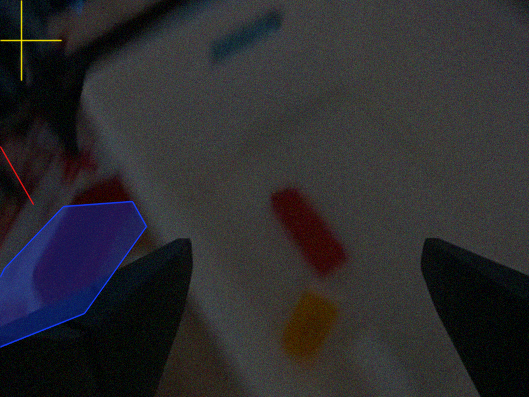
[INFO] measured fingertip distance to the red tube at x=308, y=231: 297 mm.
